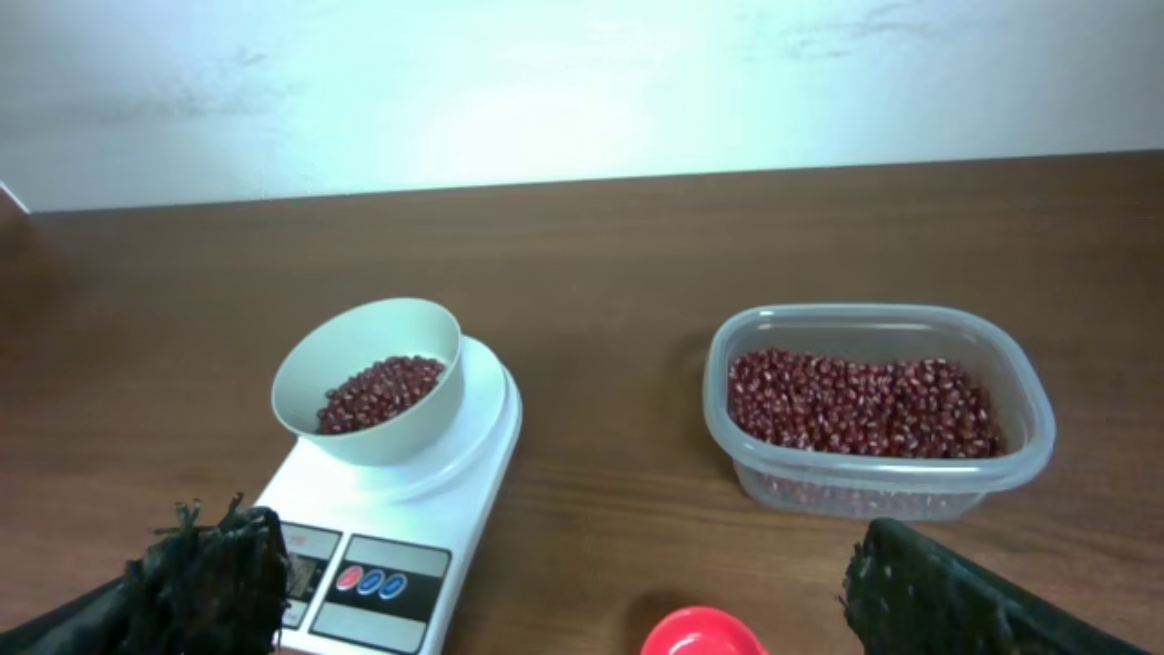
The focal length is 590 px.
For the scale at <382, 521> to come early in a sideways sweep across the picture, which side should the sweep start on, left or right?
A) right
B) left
B) left
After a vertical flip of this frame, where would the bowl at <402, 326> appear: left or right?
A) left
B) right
A) left
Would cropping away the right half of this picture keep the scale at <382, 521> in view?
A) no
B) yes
B) yes
